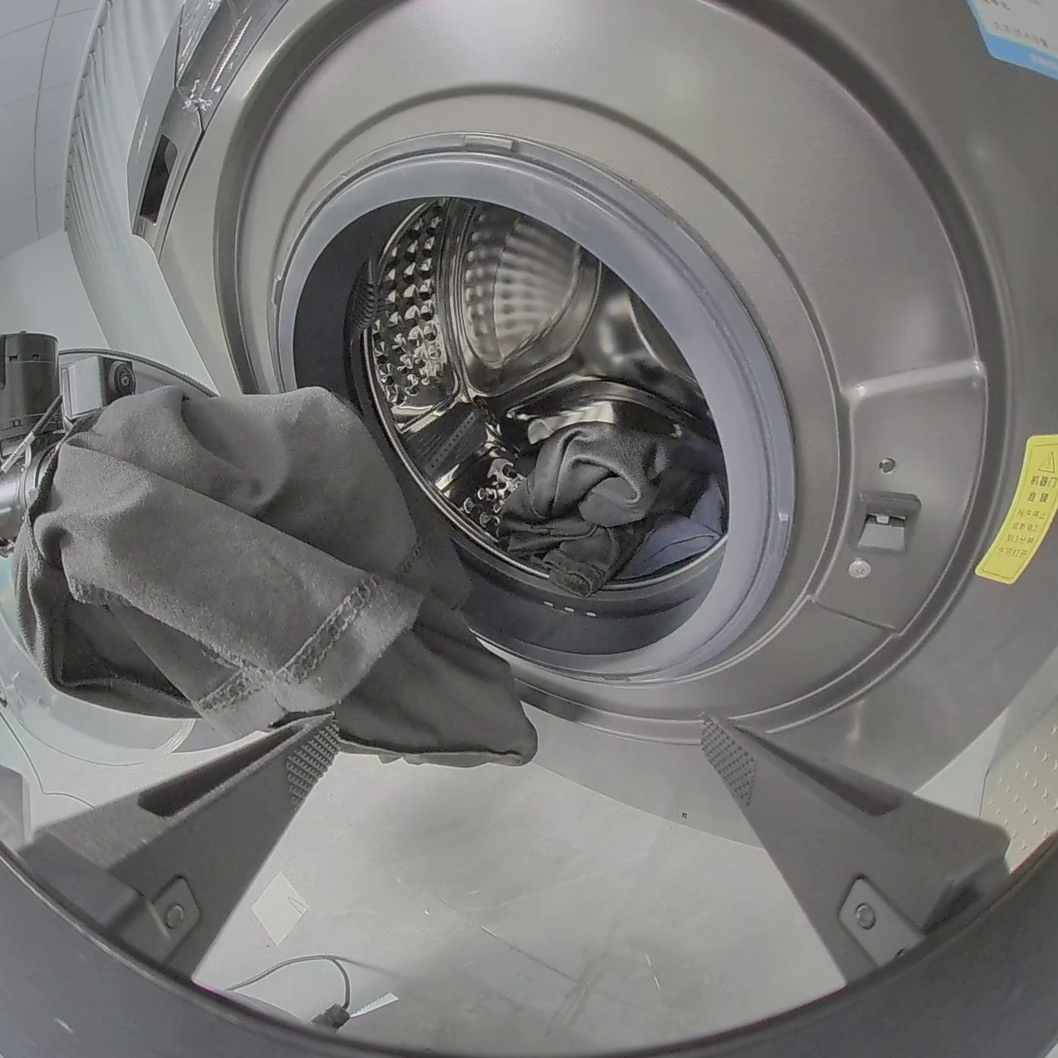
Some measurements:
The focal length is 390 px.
What's farther from the viewpoint: the washing machine drum at (822, 236) or the cloth at (598, 487)?

the cloth

Before I pick it up, is the cloth at (598, 487) wider than 5 cm?

yes

